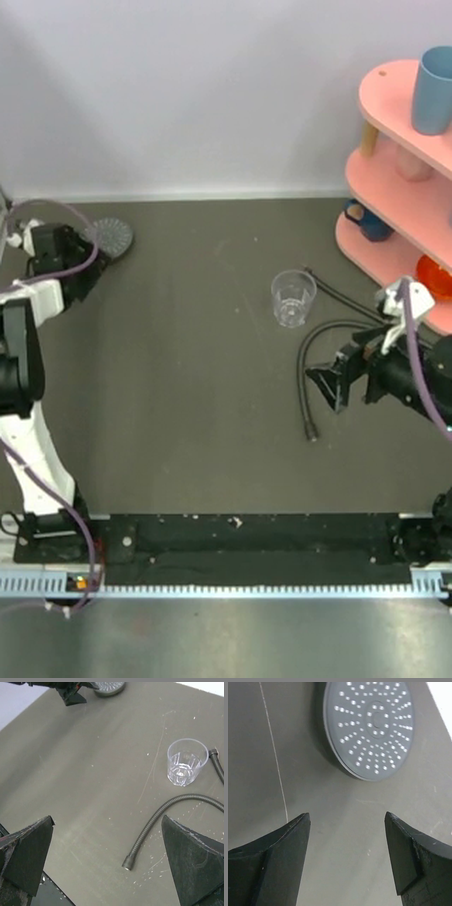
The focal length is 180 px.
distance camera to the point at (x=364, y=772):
18 centimeters
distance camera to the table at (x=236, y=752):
14 centimeters
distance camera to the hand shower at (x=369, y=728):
17 centimeters
